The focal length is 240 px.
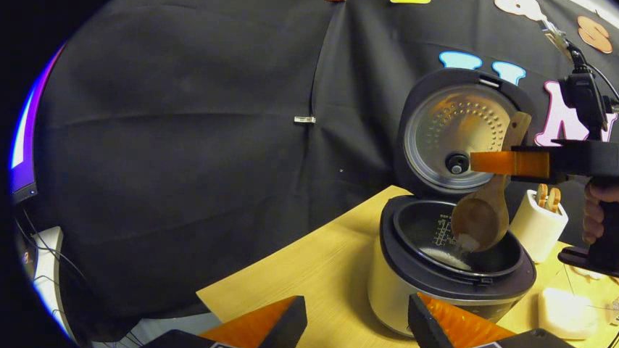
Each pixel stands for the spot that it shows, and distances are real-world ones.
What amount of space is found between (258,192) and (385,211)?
62.4 centimetres

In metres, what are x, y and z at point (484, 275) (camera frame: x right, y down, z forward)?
(0.178, 0.119, 0.168)

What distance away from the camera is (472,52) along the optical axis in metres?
0.599

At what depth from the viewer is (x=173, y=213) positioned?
2.040ft

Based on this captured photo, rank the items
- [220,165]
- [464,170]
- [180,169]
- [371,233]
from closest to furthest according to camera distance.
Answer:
1. [464,170]
2. [371,233]
3. [180,169]
4. [220,165]

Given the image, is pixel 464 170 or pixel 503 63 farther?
pixel 503 63

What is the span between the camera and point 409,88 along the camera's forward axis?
30.66 inches

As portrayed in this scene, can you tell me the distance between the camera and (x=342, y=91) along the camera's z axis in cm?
92.2

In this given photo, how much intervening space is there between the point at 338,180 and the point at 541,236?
803mm

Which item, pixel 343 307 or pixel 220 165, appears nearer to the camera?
pixel 343 307

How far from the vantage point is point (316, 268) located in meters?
0.391

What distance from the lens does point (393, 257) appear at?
227 mm

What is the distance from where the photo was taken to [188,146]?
0.619m

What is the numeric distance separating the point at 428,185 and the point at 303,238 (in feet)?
0.958

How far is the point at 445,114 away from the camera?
1.003 feet

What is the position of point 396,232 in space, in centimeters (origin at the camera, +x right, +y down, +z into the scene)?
(10.7, 8.3, 26.7)

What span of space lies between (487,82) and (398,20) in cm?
79.6

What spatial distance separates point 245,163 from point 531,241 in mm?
914

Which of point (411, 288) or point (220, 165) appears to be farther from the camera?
point (220, 165)

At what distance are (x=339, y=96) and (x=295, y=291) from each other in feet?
2.800

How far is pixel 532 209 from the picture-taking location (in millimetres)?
362

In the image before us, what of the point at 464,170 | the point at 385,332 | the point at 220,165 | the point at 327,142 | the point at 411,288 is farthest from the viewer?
the point at 327,142

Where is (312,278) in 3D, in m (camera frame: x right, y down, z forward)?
(-0.003, 0.202, 0.365)
